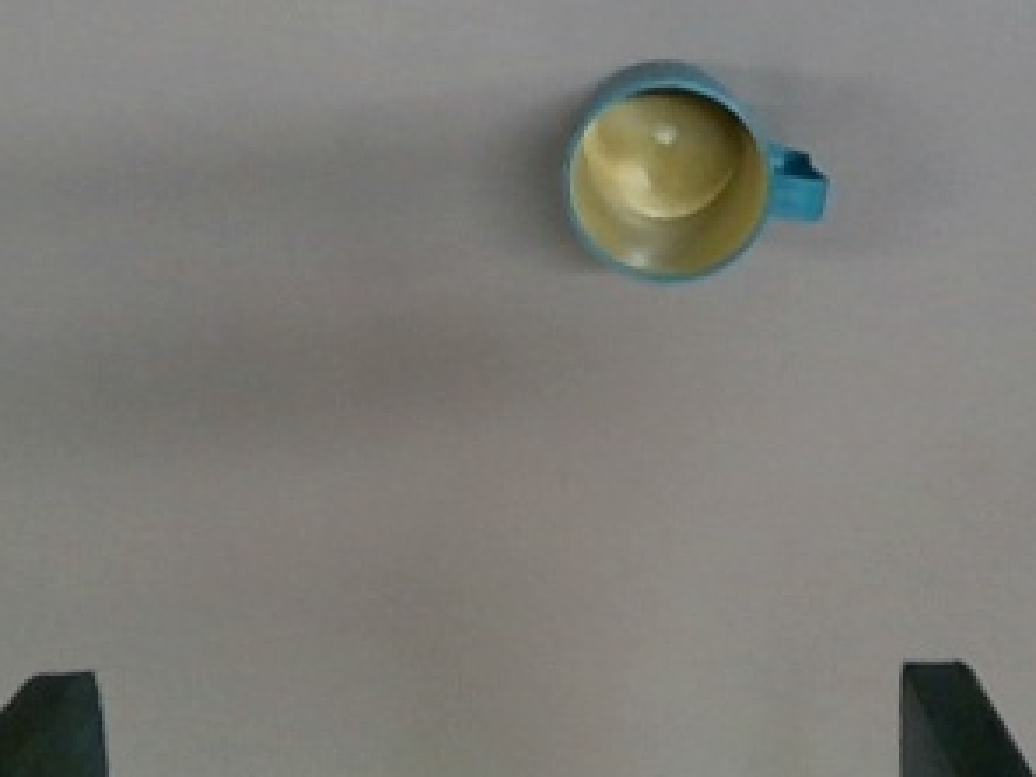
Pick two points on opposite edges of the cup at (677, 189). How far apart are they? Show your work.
Physical size ≈ 9.4 cm
Edge pixels: (613, 266), (743, 111)
Apparent size = √((743 - 613)² + (266 - 111)²) = 202 px
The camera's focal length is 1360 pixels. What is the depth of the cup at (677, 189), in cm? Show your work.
Depth = focal length · physical size / apparent size = 1360 · 9.4 / 202 = 63.3 cm
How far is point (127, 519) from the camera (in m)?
0.676
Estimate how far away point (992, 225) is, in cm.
62.9
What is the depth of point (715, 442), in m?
0.657
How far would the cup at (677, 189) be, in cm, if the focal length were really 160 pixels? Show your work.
Depth = focal length · physical size / apparent size = 160 · 9.4 / 202 = 7.4 cm
